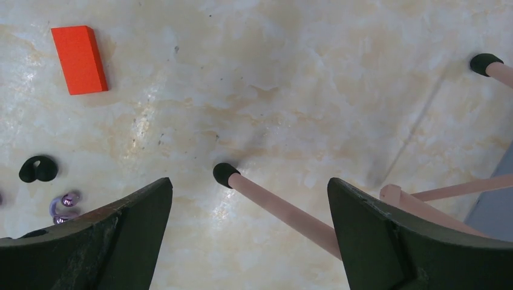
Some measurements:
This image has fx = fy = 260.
For the fingers to line up with the curled black earbud at pixel (40, 168), the hand should shift 7.1 in to the left.
Along the tool axis, the curled black earbud at pixel (40, 168) sits beyond the tool tip by 1.9 in.
